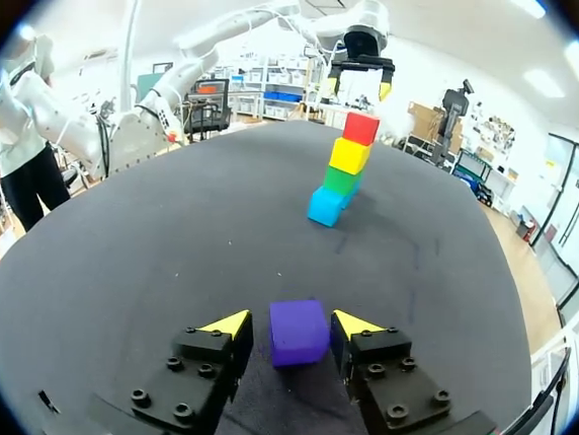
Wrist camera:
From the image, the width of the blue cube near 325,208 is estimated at 3cm.
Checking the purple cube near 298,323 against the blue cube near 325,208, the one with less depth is the purple cube.
